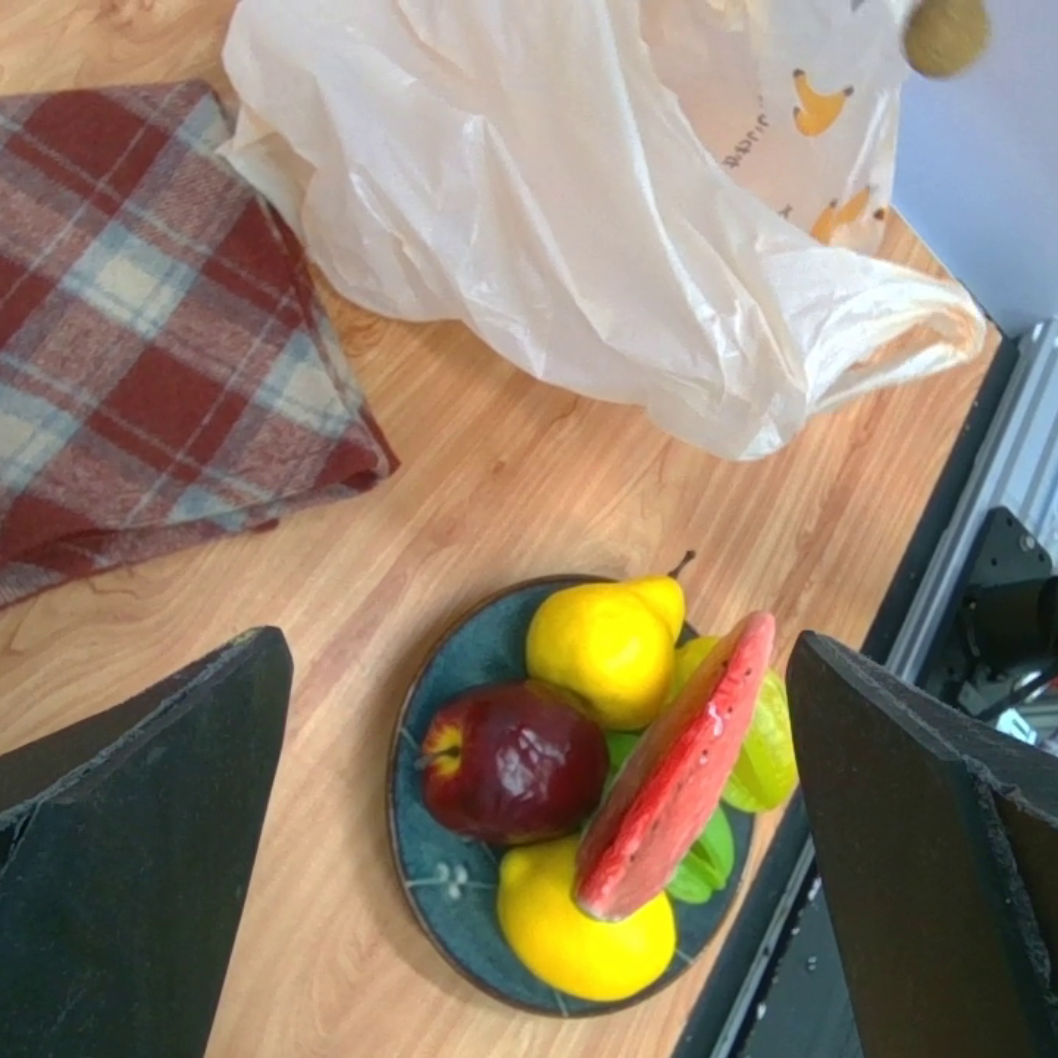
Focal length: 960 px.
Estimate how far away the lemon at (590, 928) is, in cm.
43.5
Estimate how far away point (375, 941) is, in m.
0.43
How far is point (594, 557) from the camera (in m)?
0.53
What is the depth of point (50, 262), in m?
0.40
